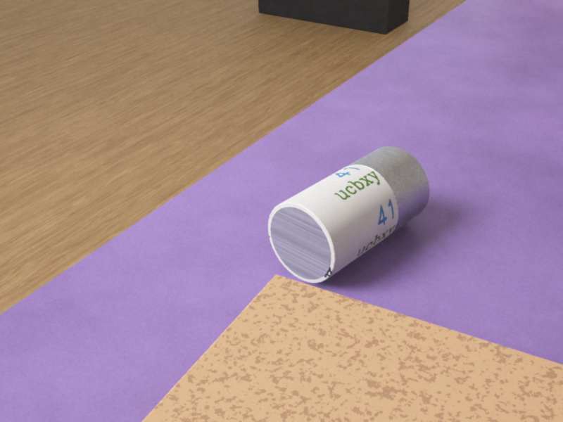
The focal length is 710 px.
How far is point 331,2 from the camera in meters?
2.744

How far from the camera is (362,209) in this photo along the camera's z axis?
209mm

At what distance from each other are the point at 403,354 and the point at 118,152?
5.764ft

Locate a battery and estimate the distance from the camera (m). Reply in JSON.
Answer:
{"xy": [348, 213], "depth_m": 0.206}

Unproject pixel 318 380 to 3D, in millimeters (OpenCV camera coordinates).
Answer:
(8, 35, 147)

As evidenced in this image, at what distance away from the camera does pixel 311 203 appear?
20.3cm

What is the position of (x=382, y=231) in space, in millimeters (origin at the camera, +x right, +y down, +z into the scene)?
(31, 6, 217)

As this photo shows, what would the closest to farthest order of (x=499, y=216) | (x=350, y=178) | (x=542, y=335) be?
(x=542, y=335)
(x=350, y=178)
(x=499, y=216)

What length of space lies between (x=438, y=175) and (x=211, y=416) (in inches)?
6.34

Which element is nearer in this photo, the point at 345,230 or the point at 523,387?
the point at 523,387

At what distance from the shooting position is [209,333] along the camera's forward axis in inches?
7.67

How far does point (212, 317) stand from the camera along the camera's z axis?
0.658 ft

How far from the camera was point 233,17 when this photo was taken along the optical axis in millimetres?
2886

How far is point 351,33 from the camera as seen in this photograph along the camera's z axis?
270.3cm

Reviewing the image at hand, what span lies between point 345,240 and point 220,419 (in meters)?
0.079

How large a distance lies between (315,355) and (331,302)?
19 mm

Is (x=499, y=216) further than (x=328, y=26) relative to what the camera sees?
No

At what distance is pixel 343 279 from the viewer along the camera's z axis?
8.49 inches
